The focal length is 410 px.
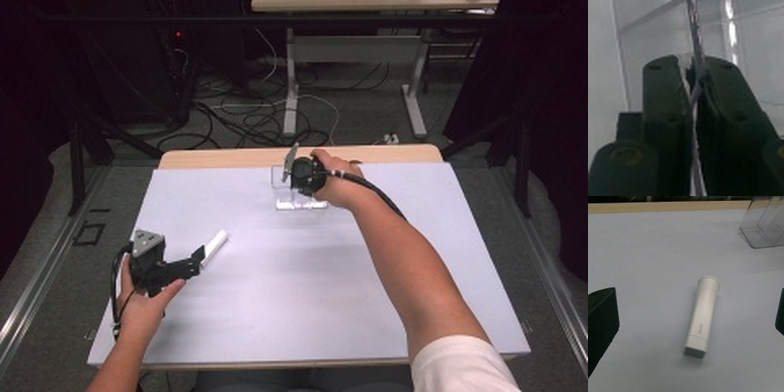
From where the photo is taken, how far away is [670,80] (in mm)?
98

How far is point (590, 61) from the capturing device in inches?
6.98

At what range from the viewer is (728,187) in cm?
8.2

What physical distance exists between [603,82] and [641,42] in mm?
28

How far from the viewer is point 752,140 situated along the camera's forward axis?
3.12 inches

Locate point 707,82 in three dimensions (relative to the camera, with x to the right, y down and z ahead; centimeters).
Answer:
(0.5, -0.4, 9.7)

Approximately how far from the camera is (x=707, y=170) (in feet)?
0.29

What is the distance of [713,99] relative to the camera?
0.295 ft

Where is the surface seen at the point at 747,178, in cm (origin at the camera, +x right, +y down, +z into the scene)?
(1.1, 1.5, 8.1)

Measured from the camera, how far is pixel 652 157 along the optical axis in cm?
7.2

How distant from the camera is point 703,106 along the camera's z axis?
9.1cm

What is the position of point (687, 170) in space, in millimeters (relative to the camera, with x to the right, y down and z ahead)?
(0, 14, 83)

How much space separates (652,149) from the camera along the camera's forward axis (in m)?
0.07
